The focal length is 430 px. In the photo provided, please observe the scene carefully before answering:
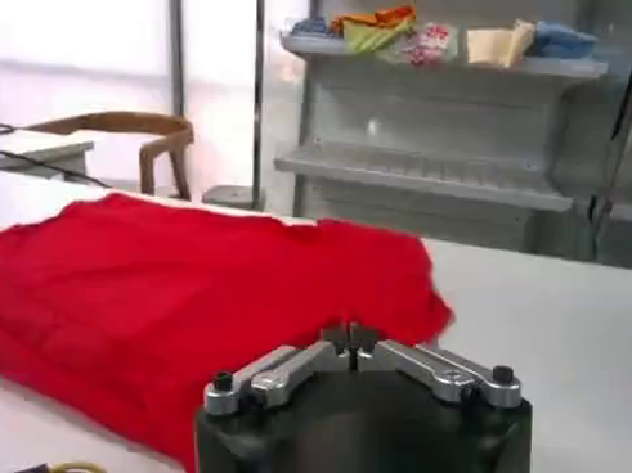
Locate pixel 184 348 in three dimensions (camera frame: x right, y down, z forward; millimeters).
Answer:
(-104, 90, 343)

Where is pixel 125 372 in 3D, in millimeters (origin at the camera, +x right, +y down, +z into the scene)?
(-137, 98, 312)

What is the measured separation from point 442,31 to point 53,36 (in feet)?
6.45

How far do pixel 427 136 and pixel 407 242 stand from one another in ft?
3.51

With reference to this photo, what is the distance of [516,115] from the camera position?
1450 millimetres

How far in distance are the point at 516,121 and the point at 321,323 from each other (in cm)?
136.1

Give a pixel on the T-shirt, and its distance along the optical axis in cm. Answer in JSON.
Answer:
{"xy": [167, 289], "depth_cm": 42.6}

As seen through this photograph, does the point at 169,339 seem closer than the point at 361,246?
Yes

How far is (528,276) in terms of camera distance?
52.2 cm

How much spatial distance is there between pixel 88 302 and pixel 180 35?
1.87m

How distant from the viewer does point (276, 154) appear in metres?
1.40

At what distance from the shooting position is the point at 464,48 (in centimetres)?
112.4

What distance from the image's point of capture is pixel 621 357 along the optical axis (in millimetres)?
370

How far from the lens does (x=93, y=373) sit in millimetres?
309

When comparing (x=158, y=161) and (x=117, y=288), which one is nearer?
(x=117, y=288)

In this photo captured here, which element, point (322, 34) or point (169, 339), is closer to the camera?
point (169, 339)

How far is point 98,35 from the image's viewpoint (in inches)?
81.95

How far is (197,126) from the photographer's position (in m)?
2.08
